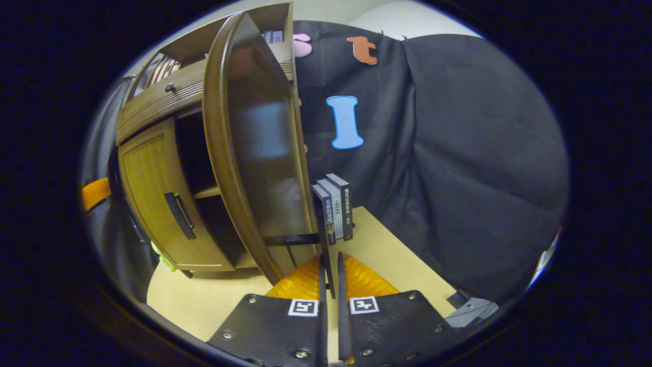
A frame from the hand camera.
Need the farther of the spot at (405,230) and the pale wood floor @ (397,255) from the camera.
The spot at (405,230).
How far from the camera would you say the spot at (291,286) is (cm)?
8.5 cm.
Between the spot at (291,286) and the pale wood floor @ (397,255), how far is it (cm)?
55.5 cm.
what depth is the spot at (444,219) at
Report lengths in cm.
77.0 cm.
